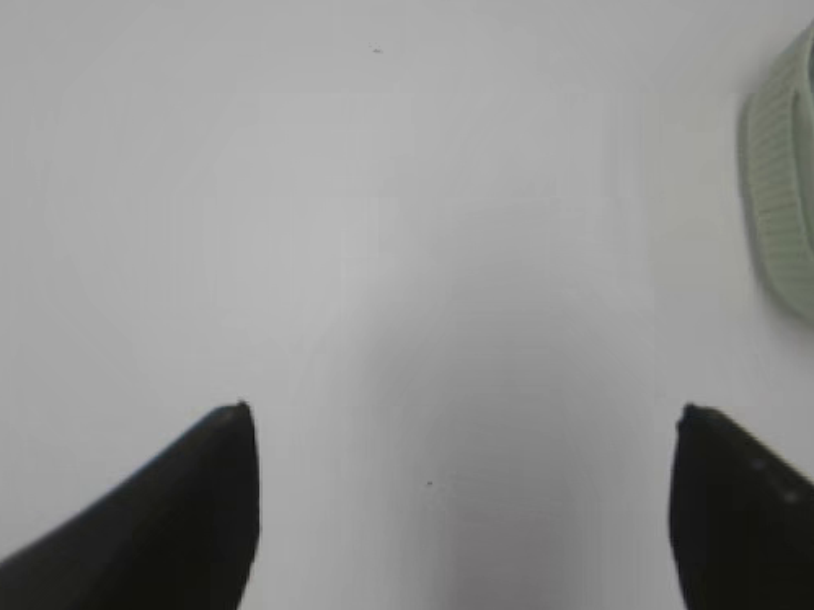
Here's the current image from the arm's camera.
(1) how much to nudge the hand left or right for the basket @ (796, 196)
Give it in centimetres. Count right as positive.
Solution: +14.0
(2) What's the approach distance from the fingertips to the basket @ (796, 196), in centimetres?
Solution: 22.1
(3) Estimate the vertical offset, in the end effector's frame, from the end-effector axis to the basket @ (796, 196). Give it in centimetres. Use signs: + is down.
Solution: +2.2
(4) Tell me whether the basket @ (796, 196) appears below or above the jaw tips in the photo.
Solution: above
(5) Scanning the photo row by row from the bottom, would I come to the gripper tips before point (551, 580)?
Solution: no
